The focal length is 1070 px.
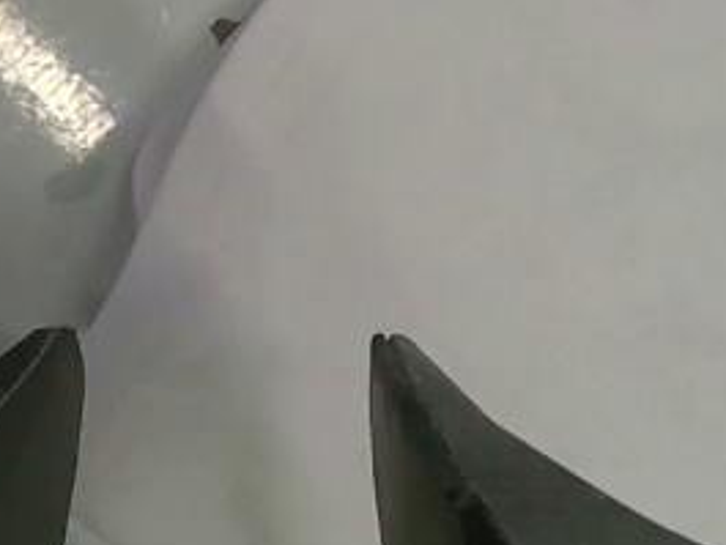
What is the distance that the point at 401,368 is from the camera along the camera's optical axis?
129mm

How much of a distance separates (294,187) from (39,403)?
90 millimetres

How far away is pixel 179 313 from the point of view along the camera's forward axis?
19.4 centimetres

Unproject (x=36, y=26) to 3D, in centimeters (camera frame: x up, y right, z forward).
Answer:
(4.0, -5.3, 16.9)

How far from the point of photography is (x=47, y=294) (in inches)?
7.08

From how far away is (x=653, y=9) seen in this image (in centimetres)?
24.2

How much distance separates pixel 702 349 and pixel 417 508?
0.187 meters

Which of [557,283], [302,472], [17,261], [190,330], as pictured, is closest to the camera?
[17,261]

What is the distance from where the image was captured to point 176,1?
18.1 centimetres

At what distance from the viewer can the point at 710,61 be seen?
10.07 inches

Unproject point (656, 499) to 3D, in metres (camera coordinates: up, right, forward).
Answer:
(-0.056, 0.072, 0.277)

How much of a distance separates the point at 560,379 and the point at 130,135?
0.390ft

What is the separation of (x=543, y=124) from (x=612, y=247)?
37 millimetres

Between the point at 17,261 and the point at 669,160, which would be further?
the point at 669,160

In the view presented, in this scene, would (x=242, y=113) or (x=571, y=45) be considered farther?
(x=571, y=45)

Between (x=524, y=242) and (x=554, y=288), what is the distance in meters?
0.015

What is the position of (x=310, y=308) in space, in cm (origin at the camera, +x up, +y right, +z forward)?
(-0.7, -1.0, 21.0)

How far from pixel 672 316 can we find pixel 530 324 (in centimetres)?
4.5

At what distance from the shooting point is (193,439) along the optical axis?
0.201m

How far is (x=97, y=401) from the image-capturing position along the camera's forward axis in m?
0.189

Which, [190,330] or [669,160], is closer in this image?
[190,330]

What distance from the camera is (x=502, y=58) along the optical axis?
222 mm

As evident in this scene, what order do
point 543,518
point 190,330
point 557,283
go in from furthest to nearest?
1. point 557,283
2. point 190,330
3. point 543,518
